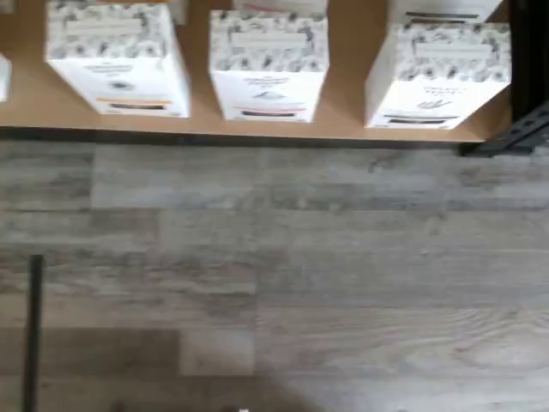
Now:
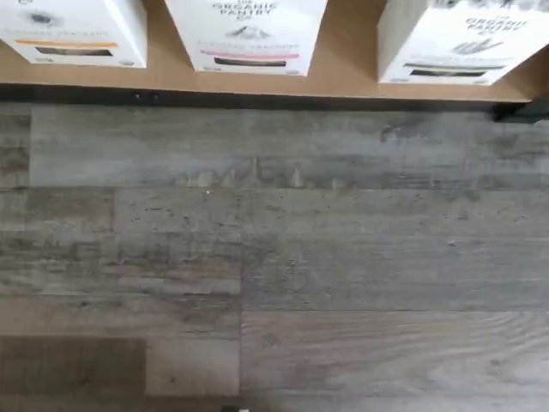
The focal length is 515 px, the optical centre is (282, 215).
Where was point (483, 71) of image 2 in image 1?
[443, 120]
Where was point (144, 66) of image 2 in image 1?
[187, 116]
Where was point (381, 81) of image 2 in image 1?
[367, 127]
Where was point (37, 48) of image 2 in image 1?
[110, 104]
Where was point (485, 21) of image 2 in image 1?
[436, 88]
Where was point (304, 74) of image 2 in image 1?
[309, 121]
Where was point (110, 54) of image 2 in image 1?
[163, 108]
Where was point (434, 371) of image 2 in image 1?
[410, 356]
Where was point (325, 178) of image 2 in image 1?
[325, 201]
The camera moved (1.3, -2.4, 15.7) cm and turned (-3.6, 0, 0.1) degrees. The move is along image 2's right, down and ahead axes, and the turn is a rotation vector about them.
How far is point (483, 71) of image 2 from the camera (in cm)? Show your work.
Match in image 1: (443, 120)
Lens distortion: small
Without the rotation = (443, 120) rotated by (3.6, 0, -0.1) degrees = (445, 86)
Parallax in x = 445 - 483 = -38 px
Pixels from centre = 445 - 282 = 163 px
Depth = (focal length * move right - pixels from centre * move ahead) / parallax = (515 * 1.3 - 163 * 15.7) / (-38) = (669.5 - 2559.1) / (-38) = -1889.6 / (-38) = 49.7 cm
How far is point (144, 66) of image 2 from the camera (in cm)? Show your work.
Match in image 1: (187, 116)
Lens distortion: small
Without the rotation = (187, 116) rotated by (3.6, 0, -0.1) degrees = (185, 82)
Parallax in x = 185 - 144 = 41 px
Pixels from centre = 185 - 282 = -97 px
Depth = (focal length * move right - pixels from centre * move ahead) / parallax = (515 * 1.3 - (-97) * 15.7) / 41 = (669.5 - (-1522.9)) / 41 = 2192.4 / 41 = 53.5 cm
